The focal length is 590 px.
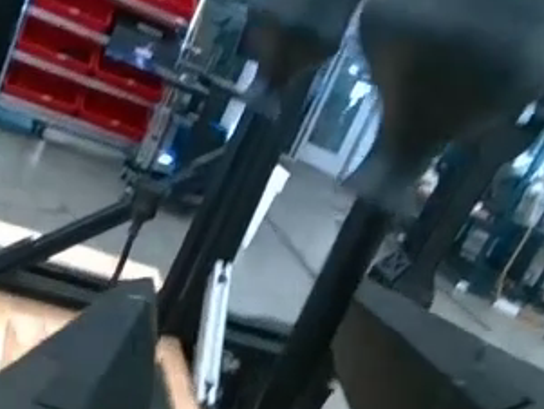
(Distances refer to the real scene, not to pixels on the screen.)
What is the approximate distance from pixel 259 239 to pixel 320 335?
14.153ft

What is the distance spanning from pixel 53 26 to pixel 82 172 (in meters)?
1.201

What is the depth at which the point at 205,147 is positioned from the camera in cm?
438.2

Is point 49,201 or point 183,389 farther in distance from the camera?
point 49,201

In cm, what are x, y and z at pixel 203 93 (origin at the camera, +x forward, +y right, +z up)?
(412.8, -49.9, 79.0)

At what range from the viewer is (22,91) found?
4352 millimetres

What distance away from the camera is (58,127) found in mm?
4534

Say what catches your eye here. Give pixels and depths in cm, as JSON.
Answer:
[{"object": "matte black candle stick holder", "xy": [324, 303], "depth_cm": 10.0}]

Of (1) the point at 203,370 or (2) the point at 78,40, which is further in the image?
(2) the point at 78,40

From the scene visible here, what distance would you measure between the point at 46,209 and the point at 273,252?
171.0 cm

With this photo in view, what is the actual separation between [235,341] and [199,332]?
0.268 ft

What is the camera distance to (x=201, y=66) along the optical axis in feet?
15.237

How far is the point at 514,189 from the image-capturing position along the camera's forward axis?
5139mm

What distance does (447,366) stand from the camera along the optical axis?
0.073 meters

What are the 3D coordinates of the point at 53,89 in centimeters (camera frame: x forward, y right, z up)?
(444.4, -173.7, 91.1)

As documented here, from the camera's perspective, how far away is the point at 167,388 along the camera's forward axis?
0.581m

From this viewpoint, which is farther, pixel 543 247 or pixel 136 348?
pixel 543 247

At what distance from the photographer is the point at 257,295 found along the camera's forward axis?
336.1 centimetres
